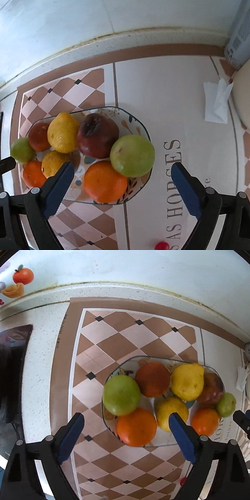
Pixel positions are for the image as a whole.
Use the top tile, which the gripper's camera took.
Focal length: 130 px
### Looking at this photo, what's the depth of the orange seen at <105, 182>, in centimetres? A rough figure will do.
16 centimetres

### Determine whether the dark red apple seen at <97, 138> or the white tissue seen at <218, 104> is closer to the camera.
the dark red apple

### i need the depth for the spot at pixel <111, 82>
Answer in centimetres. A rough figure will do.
25 centimetres

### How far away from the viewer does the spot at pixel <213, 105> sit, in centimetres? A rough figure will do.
19 centimetres

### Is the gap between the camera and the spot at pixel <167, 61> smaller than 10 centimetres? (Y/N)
N

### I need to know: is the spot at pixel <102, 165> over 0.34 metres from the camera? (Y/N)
N

